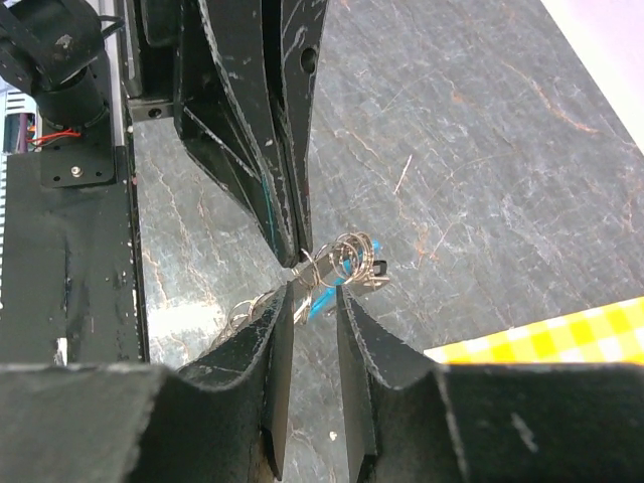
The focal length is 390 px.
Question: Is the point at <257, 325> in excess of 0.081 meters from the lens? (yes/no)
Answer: Yes.

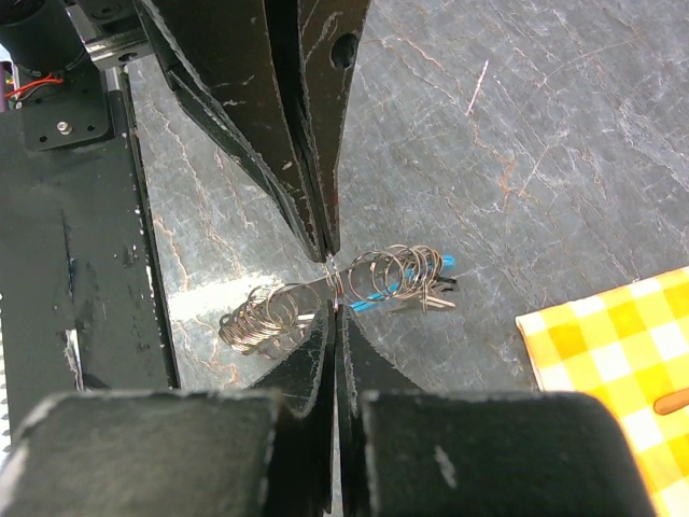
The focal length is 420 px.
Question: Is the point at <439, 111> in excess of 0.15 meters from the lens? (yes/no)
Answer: Yes.

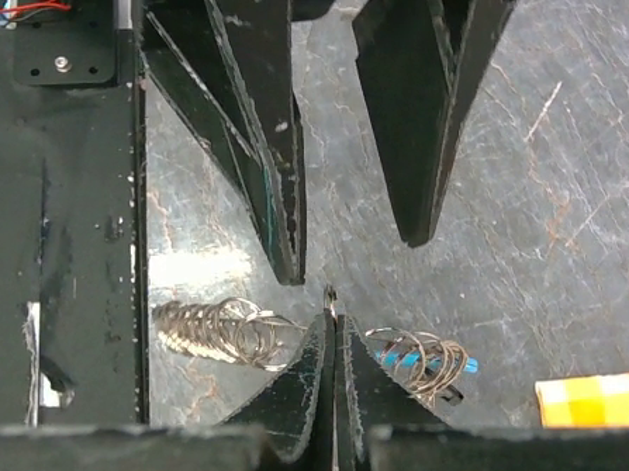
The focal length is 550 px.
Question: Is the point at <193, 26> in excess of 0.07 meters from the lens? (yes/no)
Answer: Yes.

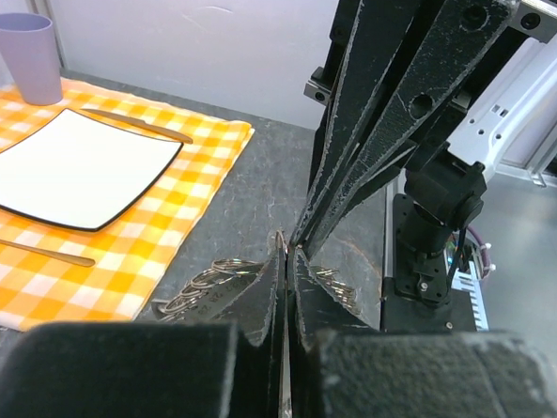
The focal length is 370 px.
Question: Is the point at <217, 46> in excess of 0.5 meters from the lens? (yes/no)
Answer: Yes.

